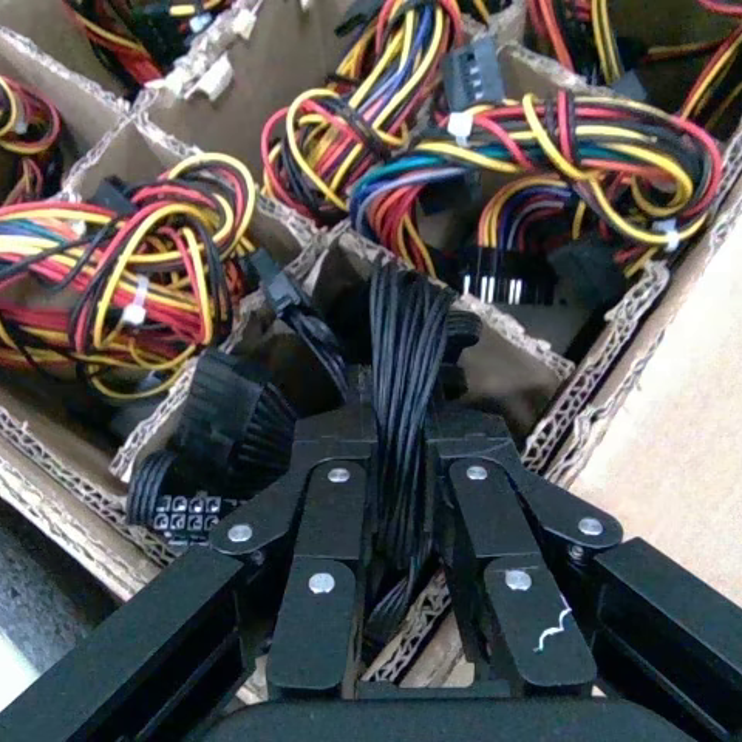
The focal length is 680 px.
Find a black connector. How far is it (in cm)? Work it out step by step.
Location: (470, 68)
Opposite edges: (442, 80), (498, 68)
Apparent span = sqrt((498 - 442)^2 + (80 - 68)^2) = 57 px
Physical span ≈ 1.6 cm
Distance = focal length * physical span / apparent span = 680 * 1.6 / 57 = 19.1 cm
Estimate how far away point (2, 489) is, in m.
0.163
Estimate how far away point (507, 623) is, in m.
0.087
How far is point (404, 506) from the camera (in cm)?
14.8
